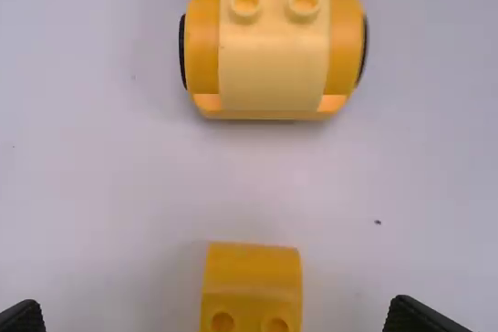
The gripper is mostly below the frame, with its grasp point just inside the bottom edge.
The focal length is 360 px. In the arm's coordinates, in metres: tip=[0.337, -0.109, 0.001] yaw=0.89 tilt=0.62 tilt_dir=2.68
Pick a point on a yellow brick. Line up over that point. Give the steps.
Yellow brick: pixel (251, 326)
Where the gripper would land: (222, 309)
Gap right in the image ~ 0.009 m
Gap up in the image ~ -0.004 m
Image right, in the arm's axes = (cos(yaw), sin(yaw)) = (cos(0.89), sin(0.89)) = (0.629, 0.777)
Image up, in the arm's axes = (-sin(yaw), cos(yaw)) = (-0.777, 0.629)
Move = gap right * image right + gap up * image up = 0.009 * (0.629, 0.777) + (-0.004) * (-0.777, 0.629) = (0.009, 0.004) m
New position = tip + move = (0.337, -0.109) + (0.009, 0.004) = (0.346, -0.105) m
Length of the move = sqrt(0.009**2 + 0.004**2) = 0.010 m
Lined up before moving (within 0.02 m)? 0.010 < 0.02, so yes
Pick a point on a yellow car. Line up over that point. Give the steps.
Yellow car: pixel (272, 62)
Where the gripper would land: (222, 309)
Gap right in the image ~ 0.018 m
Gap up in the image ~ 0.072 m
Image right, in the arm's axes = (cos(yaw), sin(yaw)) = (cos(0.89), sin(0.89)) = (0.629, 0.777)
Image up, in the arm's axes = (-sin(yaw), cos(yaw)) = (-0.777, 0.629)
Move = gap right * image right + gap up * image up = 0.018 * (0.629, 0.777) + 0.072 * (-0.777, 0.629) = (-0.045, 0.059) m
New position = tip + move = (0.337, -0.109) + (-0.045, 0.059) = (0.292, -0.050) m
Length of the move = sqrt((-0.045)**2 + 0.059**2) = 0.074 m
Lined up before moving (within 0.02 m)? 0.074 >= 0.02, so no
